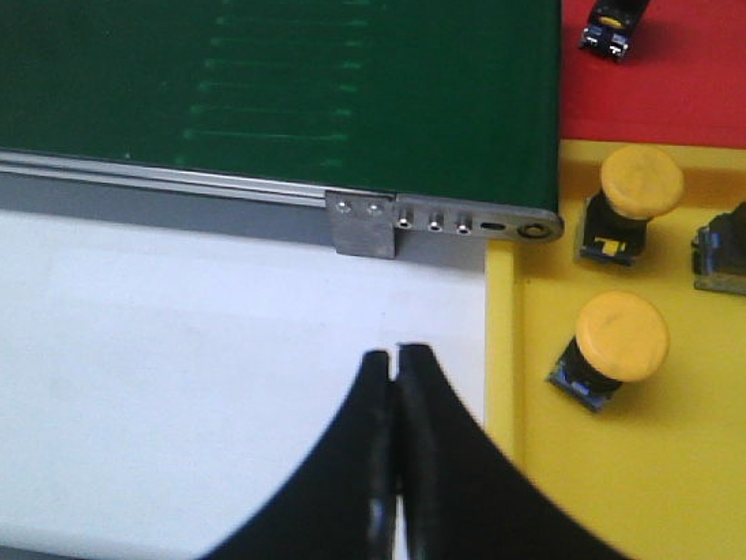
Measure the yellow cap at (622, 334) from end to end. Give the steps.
True size ≈ 3.7 cm
Edges: (591, 366), (652, 305)
Size in the image = √((652 - 591)² + (366 - 305)²) = 86 px
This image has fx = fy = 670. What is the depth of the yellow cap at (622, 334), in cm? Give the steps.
Distance from the camera = focal length · true size / size in the image = 670 · 3.7 / 86 = 28.8 cm
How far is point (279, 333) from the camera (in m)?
0.359
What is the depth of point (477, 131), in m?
0.331
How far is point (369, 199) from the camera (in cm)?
31.8
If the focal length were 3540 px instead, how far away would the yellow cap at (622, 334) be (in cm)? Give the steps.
Distance from the camera = focal length · true size / size in the image = 3540 · 3.7 / 86 = 152.3 cm
